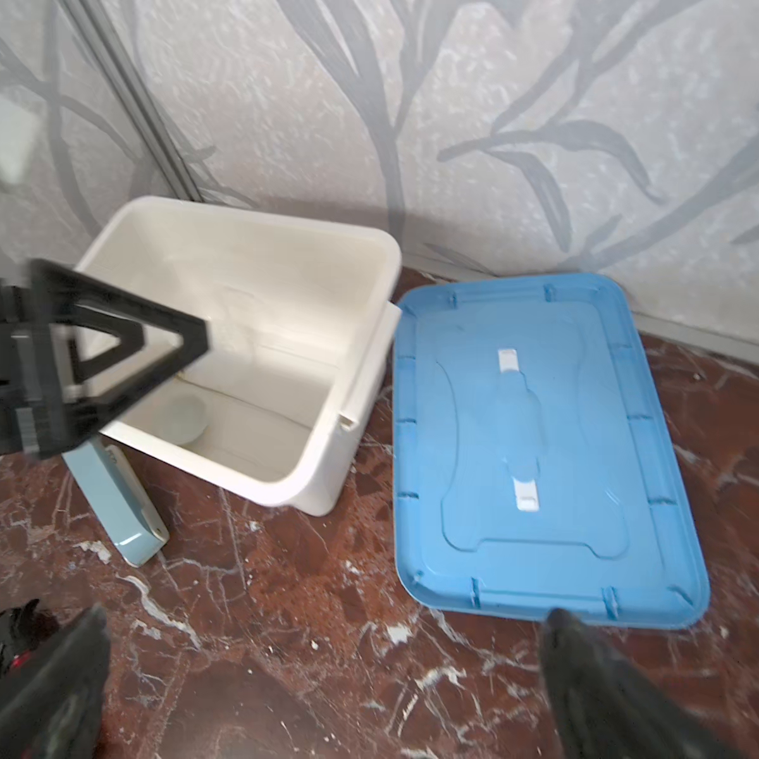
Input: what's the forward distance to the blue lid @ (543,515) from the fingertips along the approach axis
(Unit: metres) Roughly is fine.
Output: 0.24 metres.
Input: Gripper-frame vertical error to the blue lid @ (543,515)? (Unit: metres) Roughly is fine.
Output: In the end effector's frame, the vertical correction needed to align with the blue lid @ (543,515) is 0.19 metres down.
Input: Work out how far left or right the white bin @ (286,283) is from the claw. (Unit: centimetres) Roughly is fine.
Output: I'd say 3 centimetres left.
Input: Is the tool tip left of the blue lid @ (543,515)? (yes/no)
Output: yes
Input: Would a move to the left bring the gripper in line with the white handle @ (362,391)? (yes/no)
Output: no
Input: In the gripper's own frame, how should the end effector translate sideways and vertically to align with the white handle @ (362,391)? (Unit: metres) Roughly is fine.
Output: It's 0.03 metres right and 0.06 metres down in the gripper's frame.
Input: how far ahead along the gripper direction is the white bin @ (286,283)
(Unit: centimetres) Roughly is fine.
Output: About 40 centimetres, forward only.
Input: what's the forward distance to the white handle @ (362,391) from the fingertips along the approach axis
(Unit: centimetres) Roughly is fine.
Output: Roughly 21 centimetres ahead of the tips.
